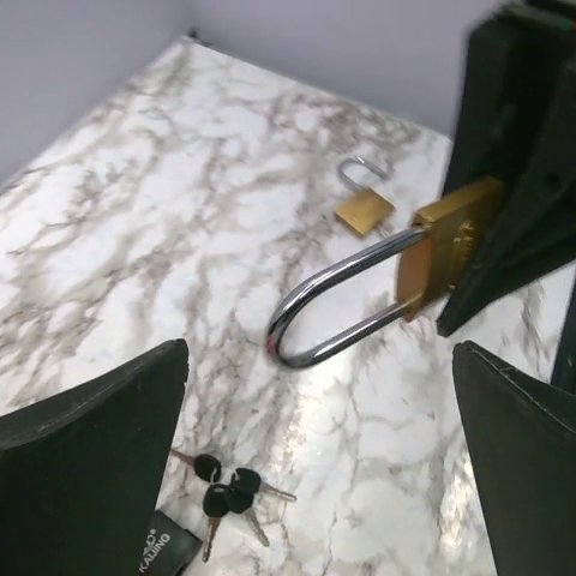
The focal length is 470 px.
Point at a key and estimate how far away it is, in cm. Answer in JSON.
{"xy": [246, 480], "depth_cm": 43.3}
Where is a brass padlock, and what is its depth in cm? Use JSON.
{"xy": [441, 239], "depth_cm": 18.0}
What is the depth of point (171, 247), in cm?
57.0
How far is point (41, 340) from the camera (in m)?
0.496
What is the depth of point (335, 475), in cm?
45.4
